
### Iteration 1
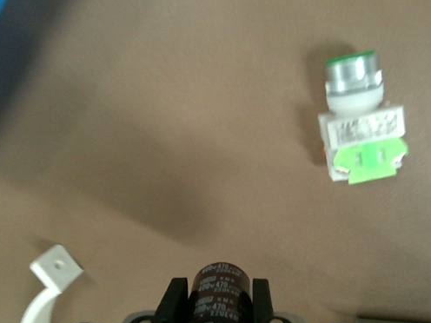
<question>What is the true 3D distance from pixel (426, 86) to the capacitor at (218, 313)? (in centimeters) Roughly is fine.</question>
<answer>I'd say 16 cm.</answer>
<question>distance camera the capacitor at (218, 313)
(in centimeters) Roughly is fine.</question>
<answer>13 cm, roughly.</answer>

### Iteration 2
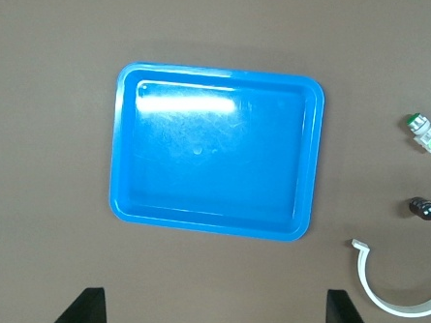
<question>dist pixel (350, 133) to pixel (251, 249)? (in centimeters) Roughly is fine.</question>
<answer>Straight line: 25 cm.</answer>
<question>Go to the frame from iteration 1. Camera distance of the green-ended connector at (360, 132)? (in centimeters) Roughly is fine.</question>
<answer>Its depth is about 16 cm.</answer>
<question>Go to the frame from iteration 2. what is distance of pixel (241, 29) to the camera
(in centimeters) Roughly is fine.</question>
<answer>Roughly 61 cm from the viewpoint.</answer>
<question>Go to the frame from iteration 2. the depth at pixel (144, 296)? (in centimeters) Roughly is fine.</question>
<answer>Maybe 67 cm.</answer>
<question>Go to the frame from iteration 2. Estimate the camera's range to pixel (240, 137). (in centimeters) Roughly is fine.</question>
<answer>Roughly 62 cm from the viewpoint.</answer>
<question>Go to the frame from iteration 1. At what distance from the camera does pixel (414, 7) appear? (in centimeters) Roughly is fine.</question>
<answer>About 17 cm from the camera.</answer>
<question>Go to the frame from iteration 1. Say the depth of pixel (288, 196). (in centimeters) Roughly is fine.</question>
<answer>20 cm from the camera.</answer>
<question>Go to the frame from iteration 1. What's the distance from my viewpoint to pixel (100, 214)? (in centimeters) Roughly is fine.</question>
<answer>About 22 cm.</answer>
